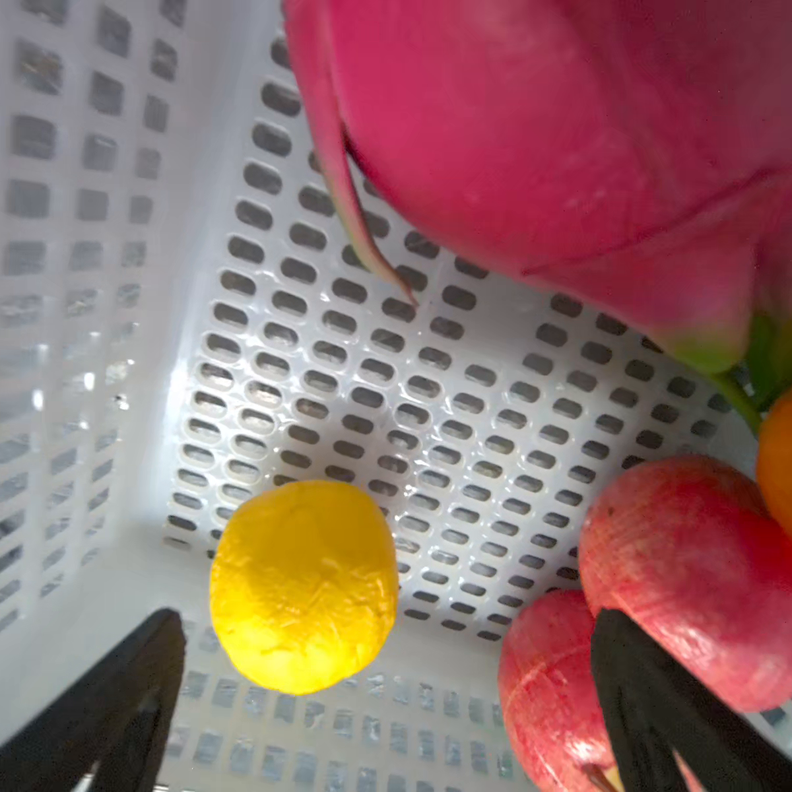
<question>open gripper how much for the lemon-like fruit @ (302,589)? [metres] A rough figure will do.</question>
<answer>0.05 metres</answer>
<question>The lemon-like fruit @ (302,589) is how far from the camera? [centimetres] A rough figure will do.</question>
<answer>12 centimetres</answer>
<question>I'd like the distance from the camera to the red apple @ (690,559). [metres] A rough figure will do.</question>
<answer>0.11 metres</answer>
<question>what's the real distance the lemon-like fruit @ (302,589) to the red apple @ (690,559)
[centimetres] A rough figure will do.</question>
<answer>10 centimetres</answer>
